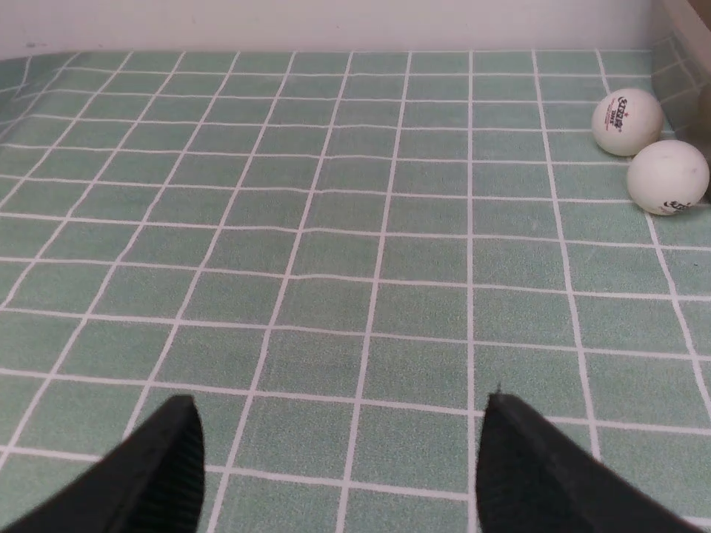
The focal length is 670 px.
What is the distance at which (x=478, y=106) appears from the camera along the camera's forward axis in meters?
0.479

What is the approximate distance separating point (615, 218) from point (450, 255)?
97 millimetres

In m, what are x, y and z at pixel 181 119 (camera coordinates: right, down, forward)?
(-0.126, -0.107, 0.481)

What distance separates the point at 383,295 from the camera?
1.103 ft

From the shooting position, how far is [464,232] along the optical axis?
37.3 cm

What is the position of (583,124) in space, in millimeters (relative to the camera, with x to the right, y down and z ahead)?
(151, -94, 454)

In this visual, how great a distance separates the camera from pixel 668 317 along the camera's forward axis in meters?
0.320

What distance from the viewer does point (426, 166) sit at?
16.71 inches

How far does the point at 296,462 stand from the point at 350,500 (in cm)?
2.7

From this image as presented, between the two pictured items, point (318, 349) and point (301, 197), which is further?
point (301, 197)

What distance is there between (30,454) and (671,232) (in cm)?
33.2

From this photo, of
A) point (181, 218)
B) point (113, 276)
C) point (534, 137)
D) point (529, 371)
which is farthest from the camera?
point (534, 137)

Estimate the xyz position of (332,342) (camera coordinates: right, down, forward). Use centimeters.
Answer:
(-1.1, 3.6, 31.4)

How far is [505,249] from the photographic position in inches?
14.21

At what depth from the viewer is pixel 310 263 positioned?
1.170 feet

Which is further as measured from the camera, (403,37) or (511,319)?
(403,37)

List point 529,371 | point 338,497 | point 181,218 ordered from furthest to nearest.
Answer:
1. point 181,218
2. point 529,371
3. point 338,497

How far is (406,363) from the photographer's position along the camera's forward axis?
30.3 centimetres

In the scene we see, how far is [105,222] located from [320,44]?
0.846 ft

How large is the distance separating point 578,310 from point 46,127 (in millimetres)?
384

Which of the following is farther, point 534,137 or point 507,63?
point 507,63

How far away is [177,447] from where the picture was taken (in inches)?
3.87
